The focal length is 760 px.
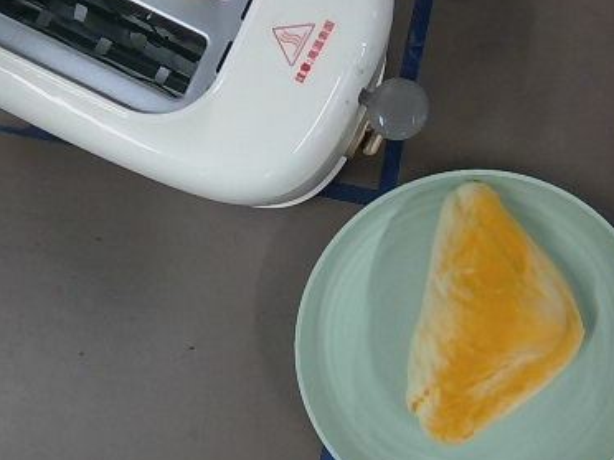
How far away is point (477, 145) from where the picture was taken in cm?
44.0

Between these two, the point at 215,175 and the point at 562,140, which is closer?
the point at 215,175

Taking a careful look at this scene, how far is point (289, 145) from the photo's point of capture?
0.951 ft

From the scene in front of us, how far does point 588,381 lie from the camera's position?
1.441 ft

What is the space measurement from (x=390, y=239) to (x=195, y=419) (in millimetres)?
159

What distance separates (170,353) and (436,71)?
0.747 ft

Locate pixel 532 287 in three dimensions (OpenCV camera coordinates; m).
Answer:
(0.119, 0.031, 0.405)

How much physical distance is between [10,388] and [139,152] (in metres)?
0.240

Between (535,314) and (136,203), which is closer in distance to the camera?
(535,314)

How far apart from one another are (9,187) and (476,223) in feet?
0.900

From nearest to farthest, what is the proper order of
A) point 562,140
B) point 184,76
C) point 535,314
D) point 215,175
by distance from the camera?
point 215,175 < point 184,76 < point 535,314 < point 562,140

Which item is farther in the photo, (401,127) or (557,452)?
(557,452)

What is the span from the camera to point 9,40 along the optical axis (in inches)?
11.51

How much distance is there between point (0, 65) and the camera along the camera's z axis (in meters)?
0.289

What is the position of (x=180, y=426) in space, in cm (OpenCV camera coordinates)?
(-7.6, 11.9, 45.8)

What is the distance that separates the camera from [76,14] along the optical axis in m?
0.327

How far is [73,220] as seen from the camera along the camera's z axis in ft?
1.494

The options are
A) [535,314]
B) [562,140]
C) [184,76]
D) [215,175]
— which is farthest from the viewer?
[562,140]

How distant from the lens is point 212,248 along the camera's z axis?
1.482ft

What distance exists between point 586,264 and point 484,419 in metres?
0.105

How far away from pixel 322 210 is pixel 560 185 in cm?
13.7

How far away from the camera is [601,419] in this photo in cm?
43.6

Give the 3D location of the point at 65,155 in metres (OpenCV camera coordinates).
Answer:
(-0.144, -0.044, 0.454)
